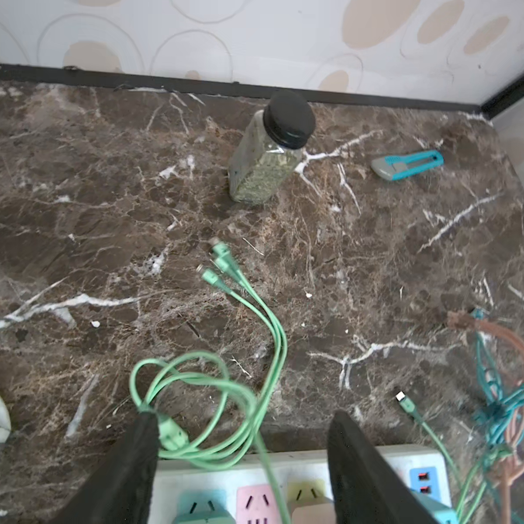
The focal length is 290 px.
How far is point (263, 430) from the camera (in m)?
0.259
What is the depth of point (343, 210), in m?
0.370
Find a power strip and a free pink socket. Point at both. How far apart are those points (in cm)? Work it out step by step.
Power strip: at (183, 483), depth ≈ 20.1 cm
Free pink socket: at (256, 499), depth ≈ 21.5 cm
Difference across the image ≈ 5.5 cm
Depth difference = 21.5 - 20.1 = 1.4 cm
Total distance = √(difference across the image² + depth difference²) = √(5.5² + 1.4²) = 5.7 cm
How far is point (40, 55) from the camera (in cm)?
29.3
